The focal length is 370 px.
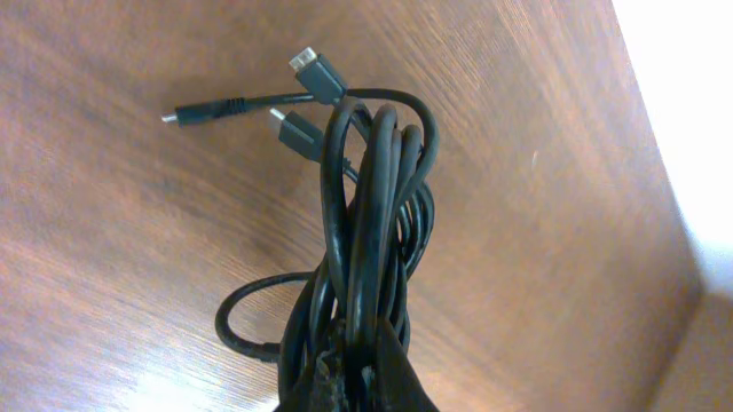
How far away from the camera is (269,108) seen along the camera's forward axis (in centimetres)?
23.2

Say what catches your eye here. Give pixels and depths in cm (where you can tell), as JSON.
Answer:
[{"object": "cables", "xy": [367, 218]}, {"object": "silver-tipped plug", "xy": [306, 60], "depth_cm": 23.4}, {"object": "slim small plug", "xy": [173, 117], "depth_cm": 20.6}]

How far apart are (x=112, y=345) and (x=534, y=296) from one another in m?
0.411

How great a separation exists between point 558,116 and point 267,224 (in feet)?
1.066

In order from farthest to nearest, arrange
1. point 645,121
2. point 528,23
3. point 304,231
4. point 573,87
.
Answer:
point 645,121, point 573,87, point 528,23, point 304,231

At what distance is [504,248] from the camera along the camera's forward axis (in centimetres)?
38.7

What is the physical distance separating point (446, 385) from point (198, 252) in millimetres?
286

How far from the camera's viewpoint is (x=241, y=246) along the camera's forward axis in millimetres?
240

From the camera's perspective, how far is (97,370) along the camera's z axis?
0.210m

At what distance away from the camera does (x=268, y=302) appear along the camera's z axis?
25.8 cm

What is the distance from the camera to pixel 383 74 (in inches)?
10.66

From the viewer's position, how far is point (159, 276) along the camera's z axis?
0.218 m

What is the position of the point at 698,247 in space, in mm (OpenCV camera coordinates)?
(622, 77, 692)

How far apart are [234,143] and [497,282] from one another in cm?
29.9

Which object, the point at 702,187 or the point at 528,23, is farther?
the point at 702,187

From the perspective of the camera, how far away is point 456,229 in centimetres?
34.3

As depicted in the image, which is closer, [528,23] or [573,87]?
[528,23]

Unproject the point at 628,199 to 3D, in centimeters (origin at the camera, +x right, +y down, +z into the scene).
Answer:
(36.6, -1.0, 51.7)
